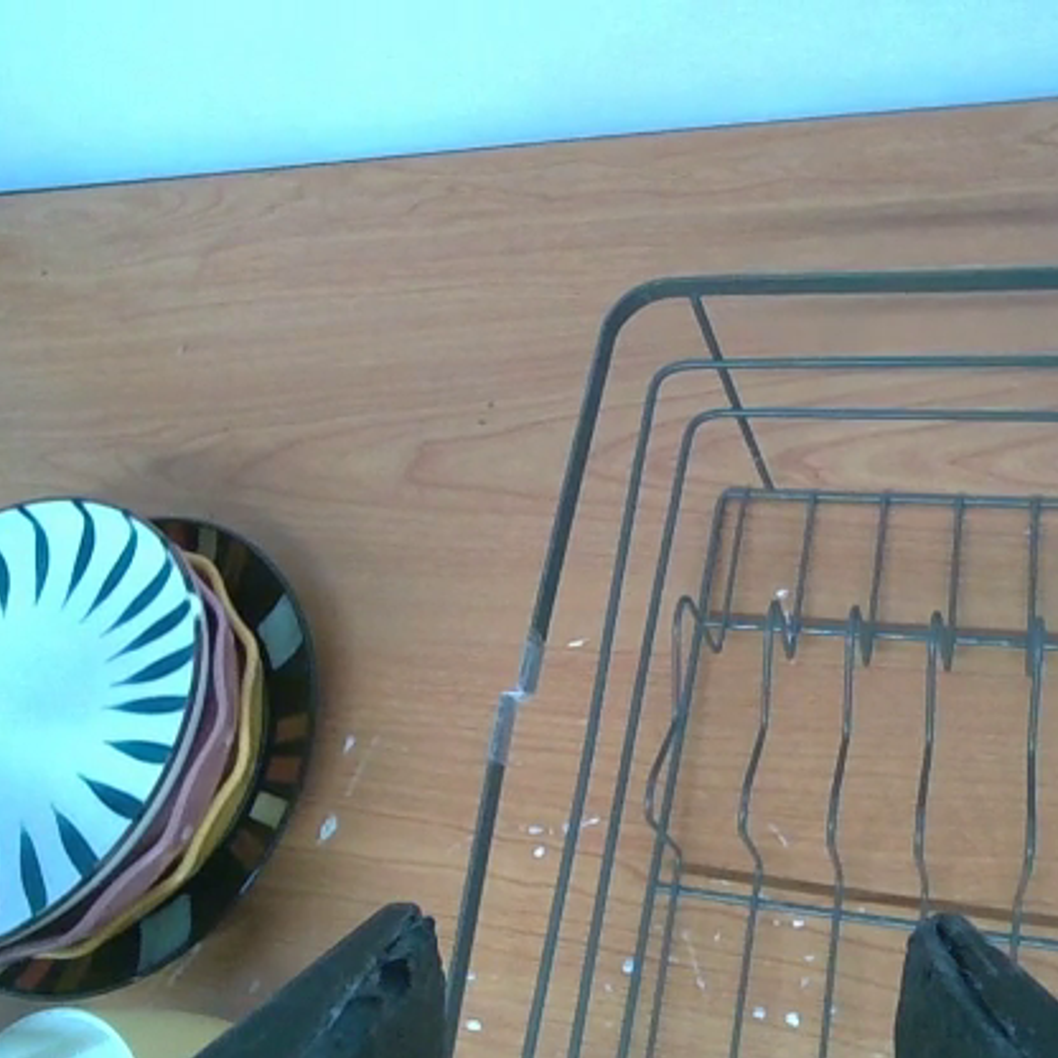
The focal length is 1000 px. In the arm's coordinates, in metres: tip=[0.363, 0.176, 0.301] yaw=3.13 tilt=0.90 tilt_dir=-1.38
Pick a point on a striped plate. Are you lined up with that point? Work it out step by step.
Striped plate: pixel (26, 667)
Going straight down, the gripper lands at: (880, 999)
Error right in the image ≈ -0.354 m
Error up in the image ≈ 0.136 m
Image right, in the arm's axes = (cos(yaw), sin(yaw)) = (cos(3.13), sin(3.13)) = (-1.000, 0.012)
Image up, in the arm's axes = (-sin(yaw), cos(yaw)) = (-0.012, -1.000)
Move = error right × image right + error up × image up = -0.354 × (-1.000, 0.012) + 0.136 × (-0.012, -1.000) = (0.352, -0.140) m
Goal = tip + move = (0.363, 0.176) + (0.352, -0.140) = (0.715, 0.036) m
Length of the move = √(0.352² + (-0.140)²) = 0.379 m
Lined up (within 0.02 m)? 0.379 ≥ 0.02, so no
